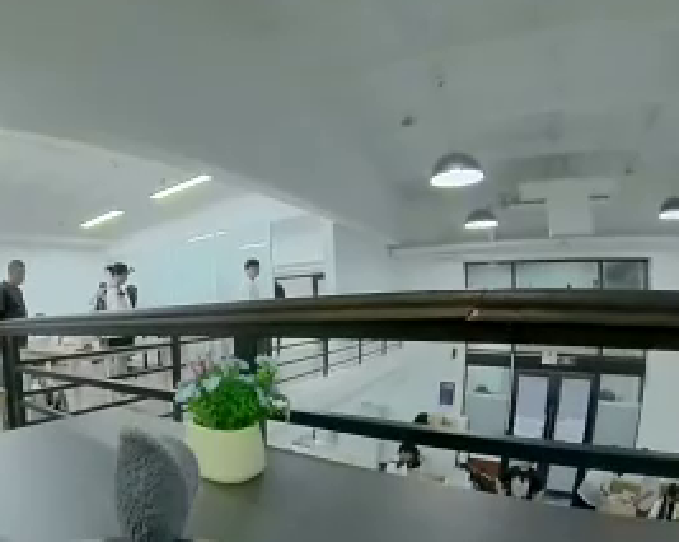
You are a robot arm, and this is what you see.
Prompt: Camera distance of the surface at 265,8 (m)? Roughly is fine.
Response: 3.0 m.

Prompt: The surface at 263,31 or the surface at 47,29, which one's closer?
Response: The surface at 47,29.

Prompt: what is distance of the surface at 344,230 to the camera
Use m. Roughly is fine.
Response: 5.7 m.

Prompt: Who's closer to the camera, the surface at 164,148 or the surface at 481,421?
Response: The surface at 164,148.

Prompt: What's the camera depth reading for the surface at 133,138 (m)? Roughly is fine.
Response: 2.3 m.

